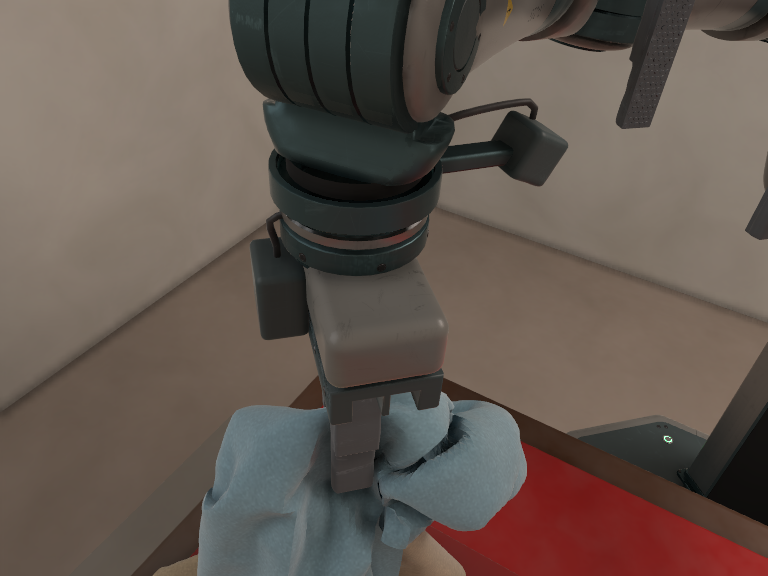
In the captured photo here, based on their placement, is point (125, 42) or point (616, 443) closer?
point (616, 443)

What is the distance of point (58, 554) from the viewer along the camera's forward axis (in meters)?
1.31

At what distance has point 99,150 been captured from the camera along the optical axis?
1.55 metres

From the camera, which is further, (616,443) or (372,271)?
(616,443)

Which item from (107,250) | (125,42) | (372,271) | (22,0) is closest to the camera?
(372,271)

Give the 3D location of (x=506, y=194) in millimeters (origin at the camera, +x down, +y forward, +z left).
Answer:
(-338, 2250, -443)

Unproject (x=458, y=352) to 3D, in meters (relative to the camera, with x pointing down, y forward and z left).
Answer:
(0.190, 1.830, -0.219)

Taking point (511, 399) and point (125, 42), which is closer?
point (125, 42)

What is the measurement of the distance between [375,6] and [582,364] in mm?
1770

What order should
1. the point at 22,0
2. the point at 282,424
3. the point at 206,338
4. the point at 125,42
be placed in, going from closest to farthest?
the point at 282,424
the point at 22,0
the point at 125,42
the point at 206,338

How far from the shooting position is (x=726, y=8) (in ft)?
1.87

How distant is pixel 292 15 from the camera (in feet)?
0.61

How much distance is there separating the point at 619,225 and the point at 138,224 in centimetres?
152.1

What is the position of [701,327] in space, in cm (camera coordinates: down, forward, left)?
(12.5, 197.3, -100.7)

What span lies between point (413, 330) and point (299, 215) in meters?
0.06

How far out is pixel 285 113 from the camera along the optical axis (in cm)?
23.3

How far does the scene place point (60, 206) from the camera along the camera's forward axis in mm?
1512

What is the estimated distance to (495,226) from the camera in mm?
2348

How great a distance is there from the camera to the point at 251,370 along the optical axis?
1.73 metres

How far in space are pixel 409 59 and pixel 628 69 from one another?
186.8 cm

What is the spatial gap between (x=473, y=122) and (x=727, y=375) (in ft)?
3.73

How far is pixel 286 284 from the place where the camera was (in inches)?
10.24

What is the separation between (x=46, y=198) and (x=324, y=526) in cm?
138.0
